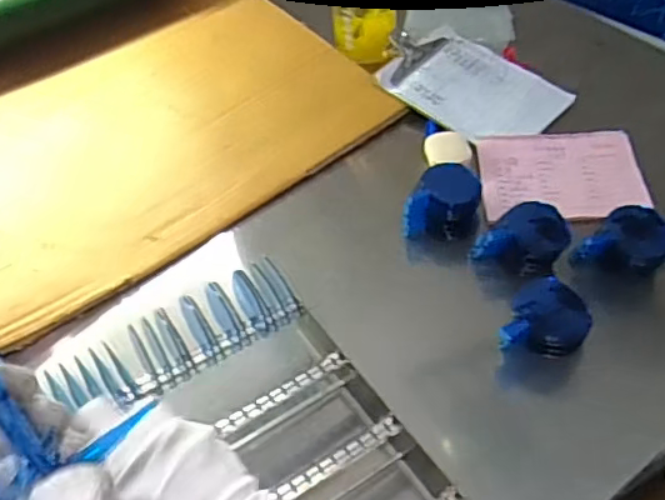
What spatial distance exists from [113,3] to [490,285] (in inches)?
26.64

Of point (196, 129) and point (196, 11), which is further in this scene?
point (196, 11)

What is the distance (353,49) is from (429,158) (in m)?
0.239

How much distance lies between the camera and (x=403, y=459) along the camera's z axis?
0.584 metres

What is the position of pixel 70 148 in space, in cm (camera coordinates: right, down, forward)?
(-33.5, -13.0, 89.8)

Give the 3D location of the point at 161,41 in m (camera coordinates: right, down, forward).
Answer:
(-0.243, -0.297, 1.002)

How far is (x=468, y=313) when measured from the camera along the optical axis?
1.268m

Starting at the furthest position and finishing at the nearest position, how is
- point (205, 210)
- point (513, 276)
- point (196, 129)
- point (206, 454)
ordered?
point (196, 129) > point (205, 210) > point (513, 276) > point (206, 454)

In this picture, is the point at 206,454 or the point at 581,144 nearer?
the point at 206,454

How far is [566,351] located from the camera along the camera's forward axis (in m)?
0.669

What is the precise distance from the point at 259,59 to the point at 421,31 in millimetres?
227

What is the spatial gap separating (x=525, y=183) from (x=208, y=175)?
37.2 cm

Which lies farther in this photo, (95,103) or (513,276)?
(95,103)

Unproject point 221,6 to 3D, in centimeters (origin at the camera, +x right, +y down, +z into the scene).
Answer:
(-16.3, -35.9, 103.5)

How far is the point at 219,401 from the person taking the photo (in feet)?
2.209

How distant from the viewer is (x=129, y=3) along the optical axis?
1017 millimetres

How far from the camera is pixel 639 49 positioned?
0.965 m

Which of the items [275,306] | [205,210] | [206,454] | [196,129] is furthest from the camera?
[196,129]

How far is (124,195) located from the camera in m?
0.838

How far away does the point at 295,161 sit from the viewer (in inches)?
33.30

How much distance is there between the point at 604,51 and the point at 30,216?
2.596ft

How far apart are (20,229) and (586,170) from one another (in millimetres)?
649

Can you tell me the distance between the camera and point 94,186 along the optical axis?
0.847 metres
